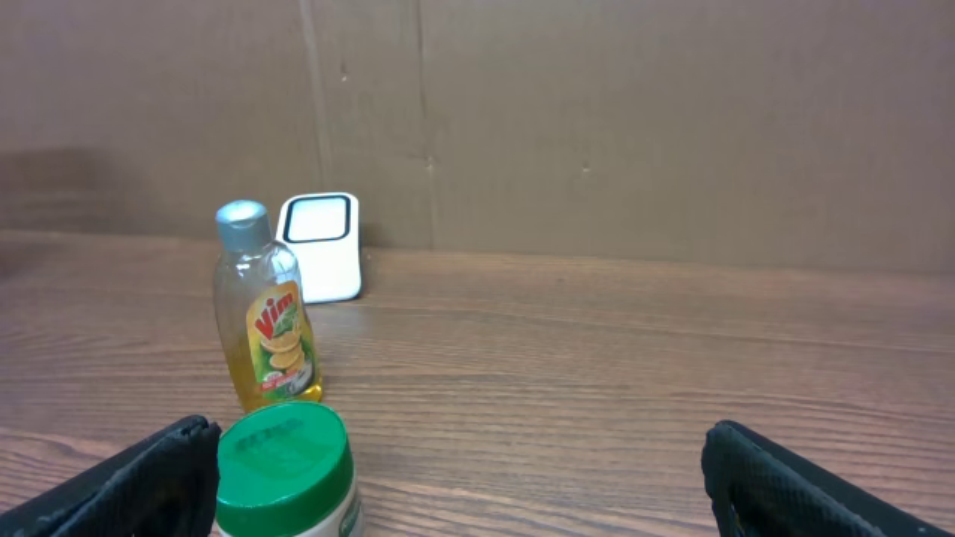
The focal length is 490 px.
[INFO] in-hand camera vertical offset from the gripper axis to the jar at 287,497: Down 11 cm
[INFO] the jar at 287,497 forward distance from tips along the approach axis: 7 cm
[INFO] the jar at 287,497 sideways distance from gripper: Left 8 cm
